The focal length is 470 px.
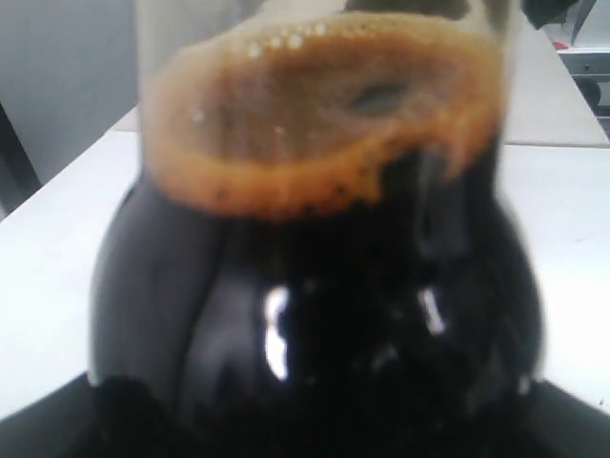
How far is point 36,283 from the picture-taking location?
0.448 m

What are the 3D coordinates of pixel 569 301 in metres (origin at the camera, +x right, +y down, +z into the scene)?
(0.214, 0.075, 0.381)

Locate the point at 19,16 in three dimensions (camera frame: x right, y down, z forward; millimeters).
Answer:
(-568, -382, 947)

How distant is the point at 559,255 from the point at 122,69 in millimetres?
1166

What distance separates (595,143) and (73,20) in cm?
106.9

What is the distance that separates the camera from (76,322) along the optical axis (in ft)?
1.325

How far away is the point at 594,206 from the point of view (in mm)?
473

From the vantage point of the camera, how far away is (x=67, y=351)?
1.243 feet

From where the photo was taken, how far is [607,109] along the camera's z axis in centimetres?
173.2

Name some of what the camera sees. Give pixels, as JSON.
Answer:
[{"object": "dark bottle", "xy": [315, 287]}]

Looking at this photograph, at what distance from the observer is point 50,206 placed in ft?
1.832

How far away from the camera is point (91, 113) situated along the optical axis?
1173 millimetres

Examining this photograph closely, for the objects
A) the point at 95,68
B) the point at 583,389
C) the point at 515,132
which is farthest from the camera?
the point at 95,68

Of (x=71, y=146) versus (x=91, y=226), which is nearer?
(x=91, y=226)

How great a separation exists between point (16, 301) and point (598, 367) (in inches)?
18.77

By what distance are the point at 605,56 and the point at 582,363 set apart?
1871 mm

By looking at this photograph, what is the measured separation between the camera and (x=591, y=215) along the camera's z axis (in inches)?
18.21

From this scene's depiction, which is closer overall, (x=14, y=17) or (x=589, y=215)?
(x=589, y=215)
